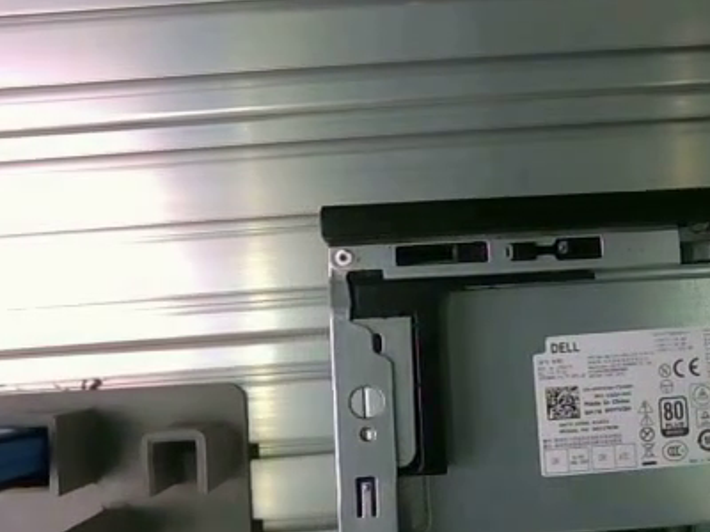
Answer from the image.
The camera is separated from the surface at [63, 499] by 36.5 cm.
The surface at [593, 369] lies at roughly 20.7 cm from the camera.
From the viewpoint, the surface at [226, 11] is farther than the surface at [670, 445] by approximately 19.1 cm.
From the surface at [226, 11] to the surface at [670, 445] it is 31.7 cm.
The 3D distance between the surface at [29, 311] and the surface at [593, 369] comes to 30.3 cm.
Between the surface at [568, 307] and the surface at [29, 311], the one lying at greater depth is the surface at [29, 311].
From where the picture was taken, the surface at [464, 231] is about 20.4 cm away.
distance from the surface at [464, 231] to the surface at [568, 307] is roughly 4.1 cm
